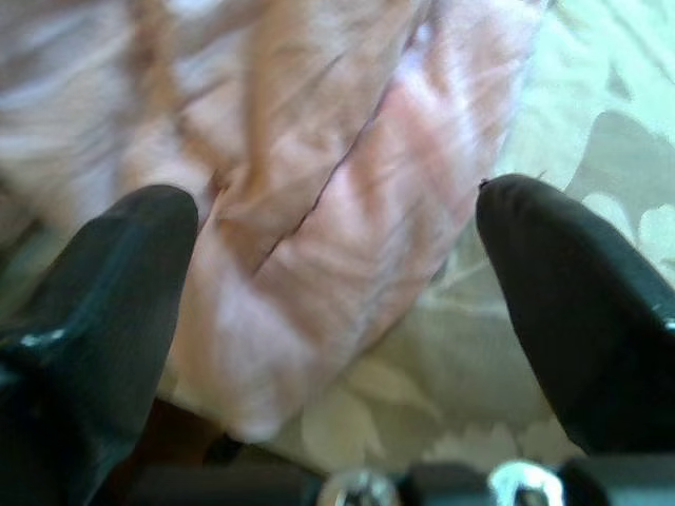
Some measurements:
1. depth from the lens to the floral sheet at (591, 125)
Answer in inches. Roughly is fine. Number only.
5
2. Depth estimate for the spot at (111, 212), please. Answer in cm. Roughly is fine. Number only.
7
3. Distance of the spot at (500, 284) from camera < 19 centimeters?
yes
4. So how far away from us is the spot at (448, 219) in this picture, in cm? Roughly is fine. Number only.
12
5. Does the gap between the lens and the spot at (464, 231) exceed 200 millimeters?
no
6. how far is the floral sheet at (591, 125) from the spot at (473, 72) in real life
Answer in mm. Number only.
48
